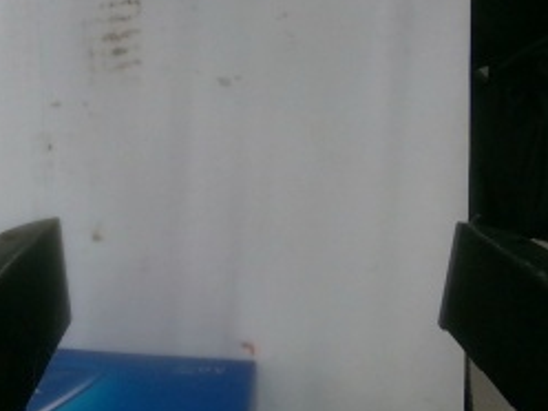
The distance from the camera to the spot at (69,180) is thirteen inches.
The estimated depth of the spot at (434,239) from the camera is thirteen inches.
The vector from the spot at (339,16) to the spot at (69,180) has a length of nine inches.
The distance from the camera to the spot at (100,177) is thirteen inches.
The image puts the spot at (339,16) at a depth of thirteen inches.
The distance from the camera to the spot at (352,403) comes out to thirteen inches.
